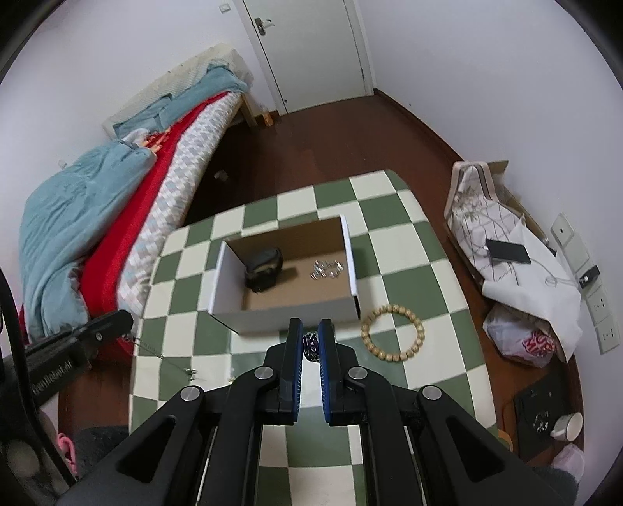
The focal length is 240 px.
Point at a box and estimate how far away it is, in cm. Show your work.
Position in the image: (297, 296)
Opposite edges: (273, 230), (286, 329)
Size in pixels = sqrt((286 - 273)^2 + (329 - 230)^2) = 100 px
True size: about 13.9 cm
Distance from the camera = focal length * true size / size in pixels = 240 * 13.9 / 100 = 33.4 cm
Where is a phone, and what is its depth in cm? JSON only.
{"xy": [505, 252], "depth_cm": 51.7}
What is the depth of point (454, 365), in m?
0.234
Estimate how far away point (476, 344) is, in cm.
23.8
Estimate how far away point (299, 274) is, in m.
0.365
